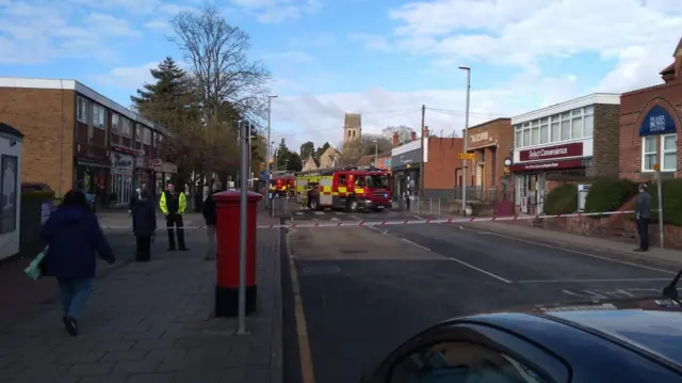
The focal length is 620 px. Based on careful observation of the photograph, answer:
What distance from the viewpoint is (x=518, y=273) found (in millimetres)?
12875

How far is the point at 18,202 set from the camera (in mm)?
13414

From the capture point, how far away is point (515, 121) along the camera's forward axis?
3978 cm

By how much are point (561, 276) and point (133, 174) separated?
127ft

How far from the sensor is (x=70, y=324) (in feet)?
22.2

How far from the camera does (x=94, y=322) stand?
7512 mm

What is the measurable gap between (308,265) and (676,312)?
11.9 metres

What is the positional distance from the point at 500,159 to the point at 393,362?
41.0 metres

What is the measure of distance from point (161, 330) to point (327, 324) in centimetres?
209

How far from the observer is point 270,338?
22.0 ft

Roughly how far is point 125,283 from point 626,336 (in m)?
9.80

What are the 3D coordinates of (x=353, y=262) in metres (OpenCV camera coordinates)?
(0.28, 1.65, 14.33)

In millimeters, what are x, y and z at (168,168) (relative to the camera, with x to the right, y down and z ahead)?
(-8298, -1130, 29859)

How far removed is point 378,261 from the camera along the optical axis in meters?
14.6

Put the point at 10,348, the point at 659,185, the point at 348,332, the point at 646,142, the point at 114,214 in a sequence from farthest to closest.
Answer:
the point at 114,214, the point at 646,142, the point at 659,185, the point at 348,332, the point at 10,348

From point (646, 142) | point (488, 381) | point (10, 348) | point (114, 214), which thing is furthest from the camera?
point (114, 214)

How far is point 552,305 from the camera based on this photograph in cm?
272

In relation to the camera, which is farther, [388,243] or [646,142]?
[646,142]

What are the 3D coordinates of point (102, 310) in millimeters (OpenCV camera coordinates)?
(-3161, 1584, 8219)

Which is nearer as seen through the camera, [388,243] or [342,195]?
[388,243]

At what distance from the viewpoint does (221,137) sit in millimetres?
42438

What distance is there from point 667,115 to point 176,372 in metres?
23.7

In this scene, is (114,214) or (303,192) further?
(303,192)
